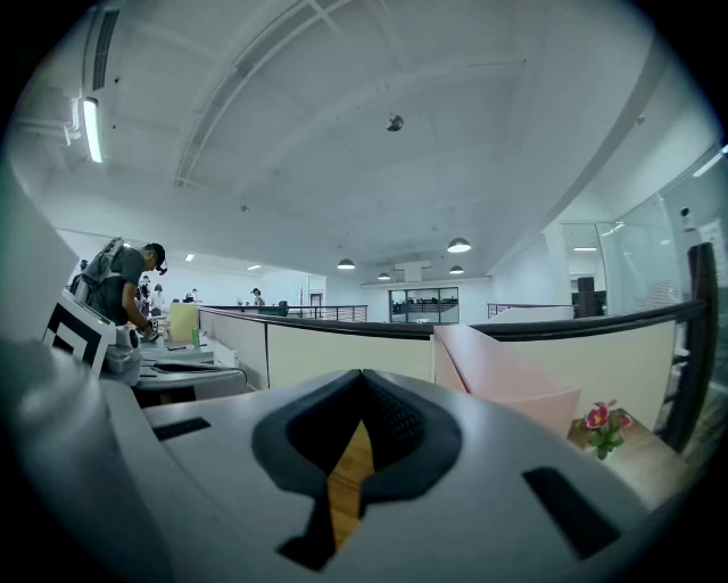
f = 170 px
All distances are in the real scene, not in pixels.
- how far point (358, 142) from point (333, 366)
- 3.0 metres
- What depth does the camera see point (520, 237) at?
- 2.5 metres
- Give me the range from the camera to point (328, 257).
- 6.0 metres
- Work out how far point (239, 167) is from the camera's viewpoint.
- 2.4 metres
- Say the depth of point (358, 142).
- 2.2 metres
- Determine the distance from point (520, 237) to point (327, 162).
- 3.8 metres
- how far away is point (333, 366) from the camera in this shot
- 0.6 metres
